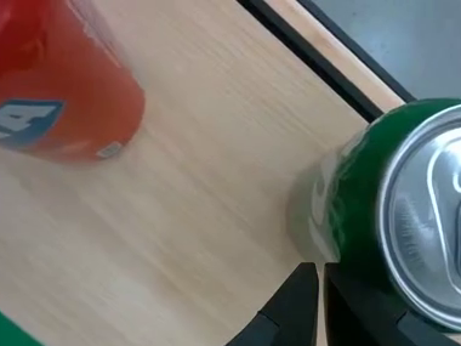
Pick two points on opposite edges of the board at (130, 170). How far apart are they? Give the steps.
Actual size: about 19.2 cm
Endpoints: (2, 311), (261, 27)
Apparent size = sqrt((261 - 2)^2 + (311 - 27)^2) = 384 px
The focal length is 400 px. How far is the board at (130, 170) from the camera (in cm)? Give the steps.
Distance from the camera = focal length * actual size / apparent size = 400 * 19.2 / 384 = 20.0 cm
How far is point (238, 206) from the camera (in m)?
0.204
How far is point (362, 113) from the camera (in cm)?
21.8
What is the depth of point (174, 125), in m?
0.200
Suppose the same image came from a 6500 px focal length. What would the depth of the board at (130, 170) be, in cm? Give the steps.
Distance from the camera = focal length * actual size / apparent size = 6500 * 19.2 / 384 = 325.0 cm
